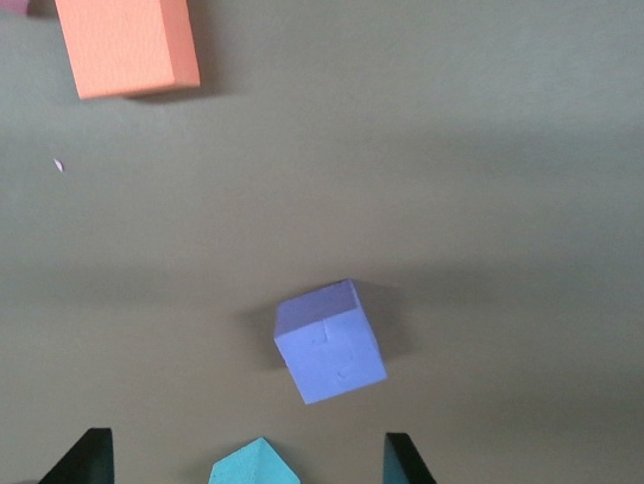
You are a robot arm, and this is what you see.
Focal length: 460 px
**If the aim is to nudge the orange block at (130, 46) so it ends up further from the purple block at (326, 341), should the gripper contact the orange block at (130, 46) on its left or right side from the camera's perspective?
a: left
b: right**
b

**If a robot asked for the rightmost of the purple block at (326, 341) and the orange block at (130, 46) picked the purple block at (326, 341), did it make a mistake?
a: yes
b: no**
b

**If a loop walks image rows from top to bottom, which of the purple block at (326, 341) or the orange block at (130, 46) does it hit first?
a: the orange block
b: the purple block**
a

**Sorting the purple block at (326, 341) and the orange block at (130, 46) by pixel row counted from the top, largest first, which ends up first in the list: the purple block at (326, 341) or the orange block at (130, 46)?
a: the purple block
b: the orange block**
a

